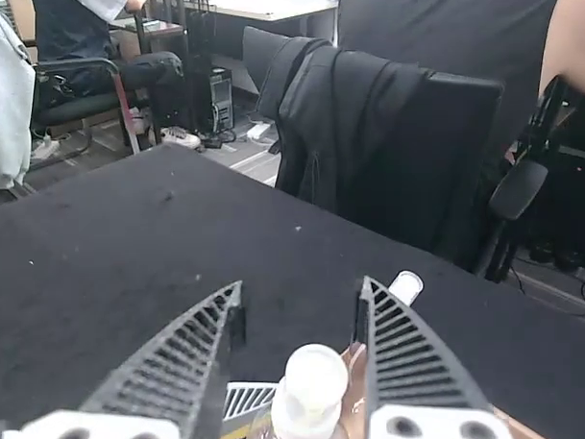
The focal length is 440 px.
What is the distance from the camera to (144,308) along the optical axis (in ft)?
1.48

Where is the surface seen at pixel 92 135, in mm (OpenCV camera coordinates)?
(-1053, -441, 2285)

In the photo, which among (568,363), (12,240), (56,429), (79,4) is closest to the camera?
(56,429)

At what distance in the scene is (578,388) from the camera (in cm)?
38.6

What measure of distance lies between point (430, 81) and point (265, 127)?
6.154 feet

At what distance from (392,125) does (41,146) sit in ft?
6.49

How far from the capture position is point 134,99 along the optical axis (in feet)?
6.55

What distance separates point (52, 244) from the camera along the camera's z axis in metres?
0.53

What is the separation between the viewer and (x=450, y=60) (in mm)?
660

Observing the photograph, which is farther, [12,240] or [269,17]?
[269,17]

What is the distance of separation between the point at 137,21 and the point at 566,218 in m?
1.85

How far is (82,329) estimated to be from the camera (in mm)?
431

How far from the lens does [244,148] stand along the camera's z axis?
2227mm

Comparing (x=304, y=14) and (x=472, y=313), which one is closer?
(x=472, y=313)

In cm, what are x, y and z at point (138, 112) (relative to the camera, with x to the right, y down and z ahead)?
(-76.8, -53.3, 216.6)

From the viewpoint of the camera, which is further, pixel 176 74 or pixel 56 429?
pixel 176 74

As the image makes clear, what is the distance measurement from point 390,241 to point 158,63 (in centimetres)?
173.0

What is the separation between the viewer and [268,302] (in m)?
0.46

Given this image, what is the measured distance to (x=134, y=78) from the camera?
1880mm

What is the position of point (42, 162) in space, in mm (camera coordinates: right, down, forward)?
(-1184, -269, 2056)

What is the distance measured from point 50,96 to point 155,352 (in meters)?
1.85

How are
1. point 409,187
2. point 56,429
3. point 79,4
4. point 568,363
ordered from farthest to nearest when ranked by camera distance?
1. point 79,4
2. point 409,187
3. point 568,363
4. point 56,429

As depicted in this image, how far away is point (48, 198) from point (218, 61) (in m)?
2.03
